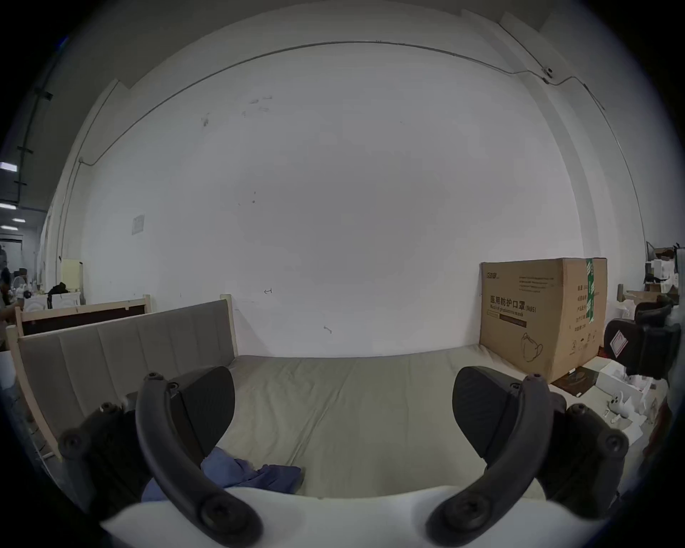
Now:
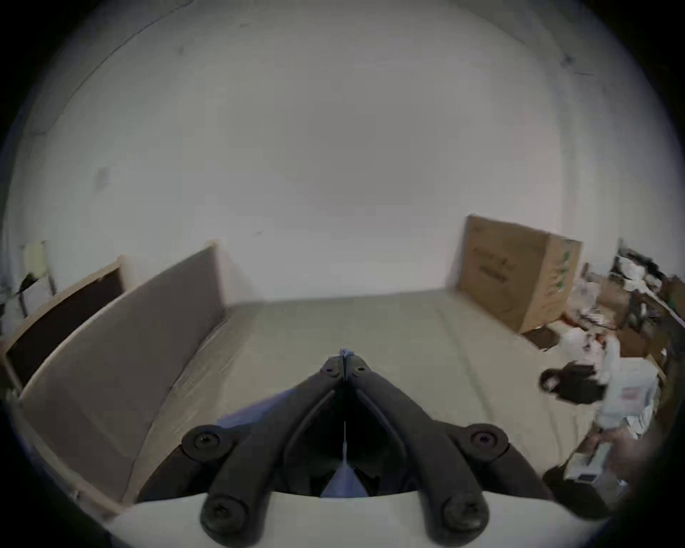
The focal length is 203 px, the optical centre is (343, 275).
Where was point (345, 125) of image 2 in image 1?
[346, 188]
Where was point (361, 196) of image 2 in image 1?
[365, 255]
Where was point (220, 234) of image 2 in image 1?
[232, 289]
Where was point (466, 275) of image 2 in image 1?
[487, 328]
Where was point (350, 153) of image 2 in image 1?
[352, 213]
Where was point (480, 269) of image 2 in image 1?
[499, 318]
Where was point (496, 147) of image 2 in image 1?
[501, 186]
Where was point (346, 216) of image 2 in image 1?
[351, 275]
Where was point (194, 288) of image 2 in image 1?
[202, 331]
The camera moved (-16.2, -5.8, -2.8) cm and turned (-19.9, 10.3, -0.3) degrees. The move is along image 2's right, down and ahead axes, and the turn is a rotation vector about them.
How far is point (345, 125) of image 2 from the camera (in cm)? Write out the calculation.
In image 1: (346, 188)
Lens distortion: too large to triangulate
Depth by eye ≈ 86.0 cm
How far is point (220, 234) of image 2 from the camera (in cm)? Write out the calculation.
In image 1: (232, 289)
Lens distortion: too large to triangulate
Depth by eye ≈ 97.0 cm
